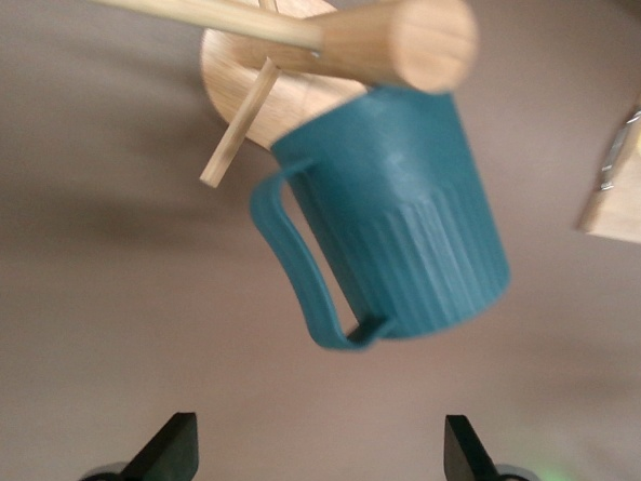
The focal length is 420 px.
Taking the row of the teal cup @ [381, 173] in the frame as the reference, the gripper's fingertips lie below it.
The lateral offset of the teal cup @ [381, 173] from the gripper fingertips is 2cm right.
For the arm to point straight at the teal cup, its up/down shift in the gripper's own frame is 10cm up.
